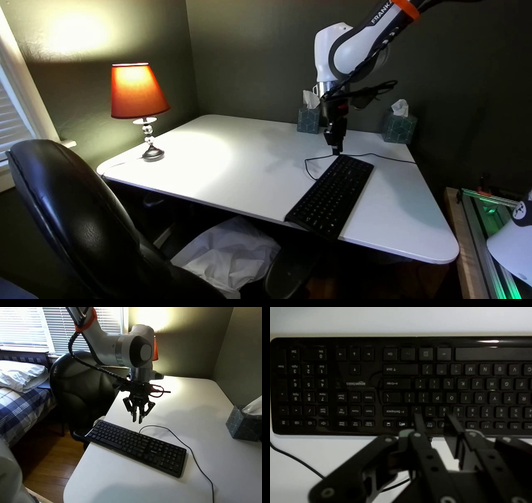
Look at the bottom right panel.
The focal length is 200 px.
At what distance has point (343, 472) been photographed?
0.092m

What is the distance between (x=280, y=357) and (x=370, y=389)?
0.131m

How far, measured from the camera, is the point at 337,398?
27.4 cm

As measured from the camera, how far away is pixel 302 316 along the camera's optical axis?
279mm

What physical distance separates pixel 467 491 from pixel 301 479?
31.1cm

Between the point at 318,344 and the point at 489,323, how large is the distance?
0.767 feet

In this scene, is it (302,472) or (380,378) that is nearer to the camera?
(380,378)

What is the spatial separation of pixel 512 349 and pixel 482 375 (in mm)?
50

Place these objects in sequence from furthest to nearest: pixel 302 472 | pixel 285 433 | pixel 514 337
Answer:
pixel 302 472 > pixel 285 433 > pixel 514 337

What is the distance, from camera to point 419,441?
4.75 inches

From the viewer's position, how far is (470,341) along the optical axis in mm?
266

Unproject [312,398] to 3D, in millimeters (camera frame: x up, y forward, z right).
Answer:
(9, 275, -122)

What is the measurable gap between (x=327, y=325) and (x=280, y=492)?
276mm

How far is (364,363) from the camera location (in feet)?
0.894

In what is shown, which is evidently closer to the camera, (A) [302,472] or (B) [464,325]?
(B) [464,325]

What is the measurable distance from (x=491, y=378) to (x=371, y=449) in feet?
0.714

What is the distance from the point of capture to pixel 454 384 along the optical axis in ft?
0.892

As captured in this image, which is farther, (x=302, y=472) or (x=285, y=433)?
(x=302, y=472)

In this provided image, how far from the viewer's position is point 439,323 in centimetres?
27.5

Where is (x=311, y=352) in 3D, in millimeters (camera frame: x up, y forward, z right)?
(71, 270, -122)

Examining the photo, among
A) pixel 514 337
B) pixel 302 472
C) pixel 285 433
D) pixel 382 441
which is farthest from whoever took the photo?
pixel 302 472

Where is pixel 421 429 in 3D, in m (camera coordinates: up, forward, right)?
(-0.017, 0.138, 0.014)

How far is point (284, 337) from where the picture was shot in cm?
27.4
